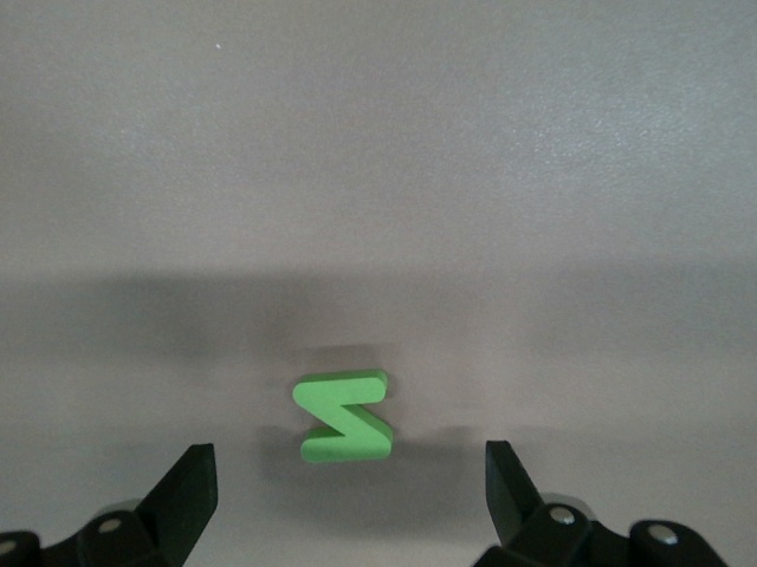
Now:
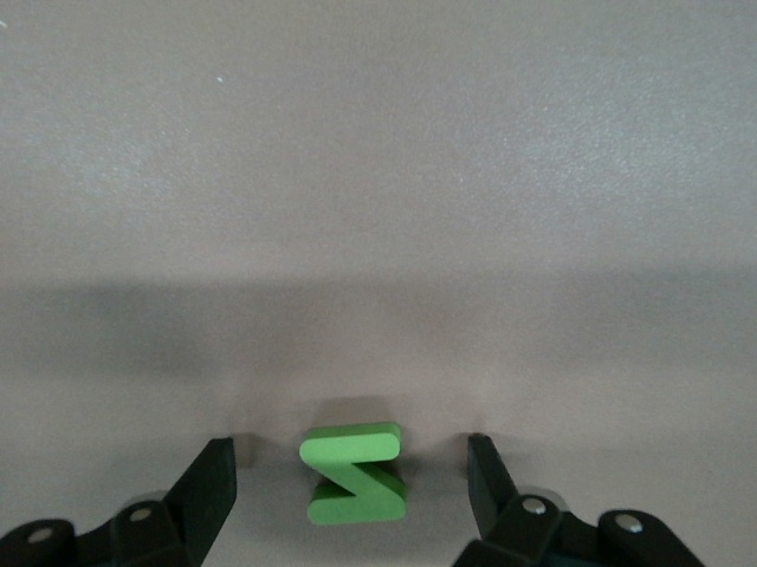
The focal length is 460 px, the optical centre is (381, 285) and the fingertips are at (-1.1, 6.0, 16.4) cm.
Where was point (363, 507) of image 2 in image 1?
[352, 446]
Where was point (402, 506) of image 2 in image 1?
[388, 445]
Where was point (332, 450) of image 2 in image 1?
[322, 392]
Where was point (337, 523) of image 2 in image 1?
[328, 462]
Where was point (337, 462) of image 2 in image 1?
[327, 404]
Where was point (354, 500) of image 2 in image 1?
[343, 439]
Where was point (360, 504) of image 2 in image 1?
[349, 444]
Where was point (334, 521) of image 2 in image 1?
[325, 459]
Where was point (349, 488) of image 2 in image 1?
[338, 428]
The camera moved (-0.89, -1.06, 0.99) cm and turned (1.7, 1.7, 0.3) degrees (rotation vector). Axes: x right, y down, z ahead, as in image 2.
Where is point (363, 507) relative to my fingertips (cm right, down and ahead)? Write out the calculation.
Match in image 1: (352, 446)
Lens distortion: small
With the camera's turn undone = (352, 446) rotated by (-1.7, -1.7, -0.3) degrees = (339, 462)
Shift in y = 462 - 507 = -45 px
Pixels from centre = 462 - 285 = 177 px
Depth = (focal length × move down - pixels from centre × move ahead) / shift = (460 × (-1.06) - 177 × 0.99) / (-45) = (-487.6 - 175.23) / (-45) = -662.83 / (-45) = 14.7 cm
Right of the camera = (x - centre x) × depth / focal length = (363 - 381) × 14.7 / 460 = -0.6 cm
Down from the camera = (y - centre y) × depth / focal length = (507 - 285) × 14.7 / 460 = 7.1 cm
Offset = (right, down, depth) - fingertips = (-0.6, 7.1, 14.7) - (-1.1, 6.0, 16.4) = (0.5, 1.1, -1.7) cm
Between the fingers? maybe
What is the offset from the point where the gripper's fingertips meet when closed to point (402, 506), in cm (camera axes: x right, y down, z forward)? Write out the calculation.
Match in image 1: (388, 445)
Lens distortion: small
With the camera's turn undone = (388, 445) rotated by (-1.7, -1.7, -0.3) degrees = (375, 460)
Shift in y = 460 - 506 = -46 px
Pixels from centre = 460 - 285 = 175 px
Depth = (focal length × move down - pixels from centre × move ahead) / shift = (460 × (-1.06) - 175 × 0.99) / (-46) = (-487.6 - 173.25) / (-46) = -660.85 / (-46) = 14.4 cm
Right of the camera = (x - centre x) × depth / focal length = (402 - 381) × 14.4 / 460 = 0.7 cm
Down from the camera = (y - centre y) × depth / focal length = (506 - 285) × 14.4 / 460 = 6.9 cm
Offset = (right, down, depth) - fingertips = (0.7, 6.9, 14.4) - (-1.1, 6.0, 16.4) = (1.8, 0.9, -2.0) cm
Between the fingers? yes
